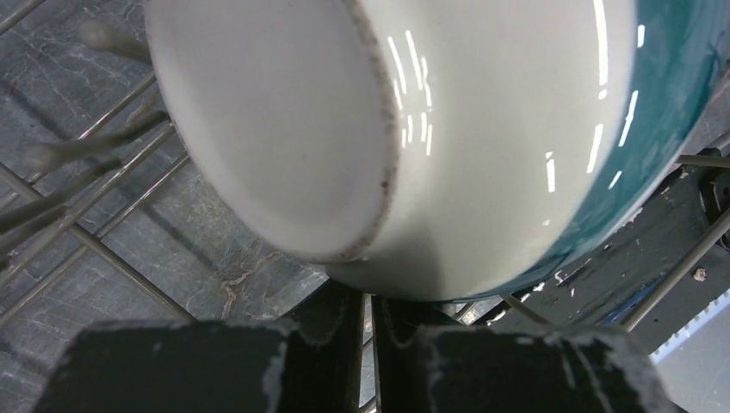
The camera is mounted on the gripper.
**For this photo, is pixel 518,77 or pixel 173,328 closer to the camera?**
Pretty sure it's pixel 173,328.

**How far does pixel 173,328 sit from pixel 355,120?**
Around 2 in, point to point.

**Of pixel 78,129 and pixel 395,89, which one is farther from the camera?**
The farther one is pixel 78,129.

**How far away from the viewer does pixel 375,209 sit?**
That's 3 in.

